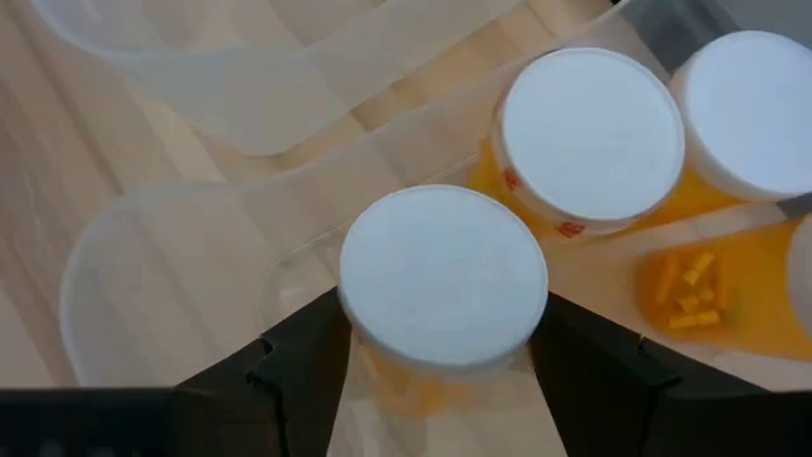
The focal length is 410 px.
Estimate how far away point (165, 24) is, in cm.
17.1
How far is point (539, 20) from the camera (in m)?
0.183
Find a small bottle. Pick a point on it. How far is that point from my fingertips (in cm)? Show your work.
Where the fingertips would meet: pixel (444, 301), depth: about 10.9 cm
Small bottle: pixel (579, 166), depth: about 9.4 cm
Ahead = object depth - fingertip depth = 9.4 - 10.9 = -1.5 cm
Right of the fingertips: about 3.0 cm
Down from the fingertips: about -3.3 cm
Total distance = sqrt(ahead^2 + right^2 + down^2) = sqrt((-1.5)^2 + 3.0^2 + (-3.3)^2) = 4.7 cm
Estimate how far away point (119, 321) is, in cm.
14.8
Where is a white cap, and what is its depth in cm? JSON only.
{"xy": [444, 273], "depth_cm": 8.3}
